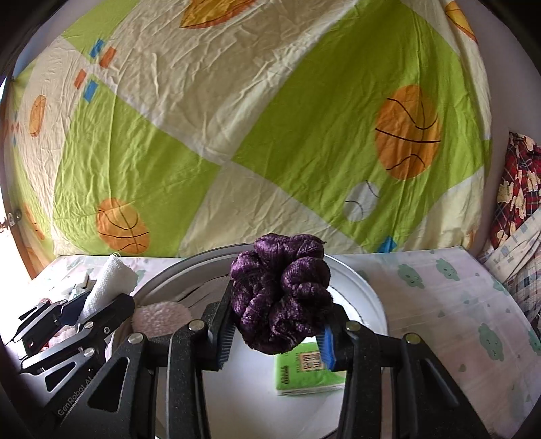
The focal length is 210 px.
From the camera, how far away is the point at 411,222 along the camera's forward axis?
0.32m

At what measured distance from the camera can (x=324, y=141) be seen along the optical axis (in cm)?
28.3

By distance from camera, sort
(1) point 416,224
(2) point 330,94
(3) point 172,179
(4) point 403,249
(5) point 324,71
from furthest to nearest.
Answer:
(4) point 403,249
(1) point 416,224
(3) point 172,179
(2) point 330,94
(5) point 324,71

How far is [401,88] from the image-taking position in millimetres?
219

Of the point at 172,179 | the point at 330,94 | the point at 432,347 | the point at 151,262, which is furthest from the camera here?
the point at 151,262

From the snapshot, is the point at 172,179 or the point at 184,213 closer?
the point at 172,179

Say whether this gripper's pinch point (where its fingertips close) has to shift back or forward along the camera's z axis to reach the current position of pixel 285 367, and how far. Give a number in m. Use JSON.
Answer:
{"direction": "forward", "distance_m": 0.024}

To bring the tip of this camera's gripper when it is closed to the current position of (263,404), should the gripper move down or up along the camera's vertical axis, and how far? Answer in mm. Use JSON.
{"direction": "down", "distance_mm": 120}

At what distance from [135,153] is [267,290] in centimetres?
32.0

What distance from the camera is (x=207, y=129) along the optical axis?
0.26m

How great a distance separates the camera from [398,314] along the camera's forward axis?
0.22 meters

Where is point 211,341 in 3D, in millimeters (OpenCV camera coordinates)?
(-24, 44, 72)

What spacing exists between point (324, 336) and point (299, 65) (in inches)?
11.76

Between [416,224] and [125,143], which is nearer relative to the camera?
[125,143]

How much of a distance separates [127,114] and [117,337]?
318mm

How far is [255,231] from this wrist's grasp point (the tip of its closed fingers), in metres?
0.24

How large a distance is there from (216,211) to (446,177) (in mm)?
421

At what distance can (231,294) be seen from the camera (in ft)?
0.32

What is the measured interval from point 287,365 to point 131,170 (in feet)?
1.16

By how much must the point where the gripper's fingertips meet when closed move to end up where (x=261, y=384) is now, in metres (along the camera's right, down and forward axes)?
(-0.012, 0.111, 0.032)

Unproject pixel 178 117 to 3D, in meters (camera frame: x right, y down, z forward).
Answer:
(-0.137, -0.167, 0.244)

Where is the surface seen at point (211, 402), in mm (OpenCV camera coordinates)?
(-59, 163, 142)

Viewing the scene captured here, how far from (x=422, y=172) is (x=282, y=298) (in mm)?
341

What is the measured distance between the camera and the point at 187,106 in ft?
0.78

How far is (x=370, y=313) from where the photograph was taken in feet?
0.62

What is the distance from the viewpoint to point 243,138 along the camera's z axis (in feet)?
0.89

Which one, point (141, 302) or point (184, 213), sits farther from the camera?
point (184, 213)
